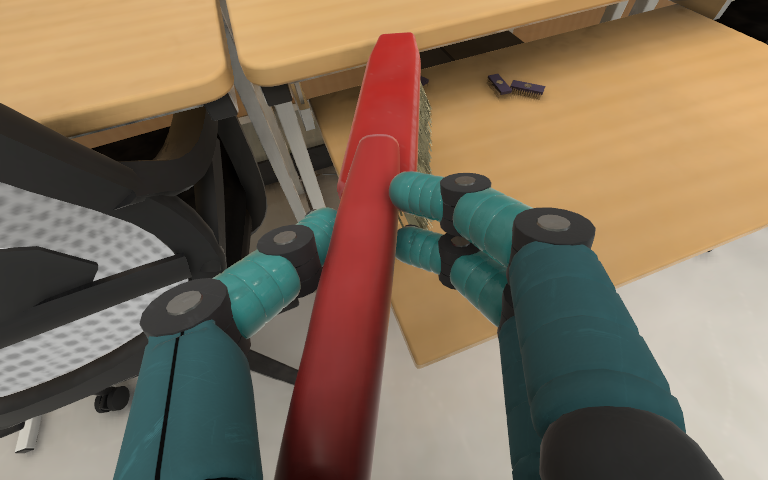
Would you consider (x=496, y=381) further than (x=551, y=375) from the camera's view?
Yes

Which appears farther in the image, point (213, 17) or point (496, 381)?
point (496, 381)

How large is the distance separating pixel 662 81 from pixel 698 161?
0.136 m

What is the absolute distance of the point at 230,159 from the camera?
599 millimetres

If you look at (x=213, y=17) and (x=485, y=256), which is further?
(x=213, y=17)

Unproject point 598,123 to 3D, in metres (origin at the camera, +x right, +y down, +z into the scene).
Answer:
(0.229, -0.124, 0.342)

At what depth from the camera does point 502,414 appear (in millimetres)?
760

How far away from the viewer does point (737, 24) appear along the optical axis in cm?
74.8

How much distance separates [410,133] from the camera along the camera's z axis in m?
0.156

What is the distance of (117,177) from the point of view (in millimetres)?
237

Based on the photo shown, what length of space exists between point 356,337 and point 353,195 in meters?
0.055

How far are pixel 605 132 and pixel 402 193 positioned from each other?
329mm

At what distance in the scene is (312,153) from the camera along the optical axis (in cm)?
118.2

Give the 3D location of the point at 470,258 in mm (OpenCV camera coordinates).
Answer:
(29, 6, 107)

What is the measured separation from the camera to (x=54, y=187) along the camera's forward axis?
214 millimetres

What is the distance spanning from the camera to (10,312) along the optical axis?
0.275 m

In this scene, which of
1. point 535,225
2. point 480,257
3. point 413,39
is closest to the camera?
point 535,225

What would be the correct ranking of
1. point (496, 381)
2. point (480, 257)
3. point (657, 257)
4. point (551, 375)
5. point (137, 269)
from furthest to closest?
1. point (496, 381)
2. point (137, 269)
3. point (657, 257)
4. point (480, 257)
5. point (551, 375)

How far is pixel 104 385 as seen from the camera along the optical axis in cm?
38.6

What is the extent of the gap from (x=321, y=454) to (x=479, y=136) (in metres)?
0.335

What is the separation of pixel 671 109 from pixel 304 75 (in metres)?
0.387

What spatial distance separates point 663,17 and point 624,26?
0.214 feet

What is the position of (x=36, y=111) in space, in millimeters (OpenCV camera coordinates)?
(-248, -92, 229)
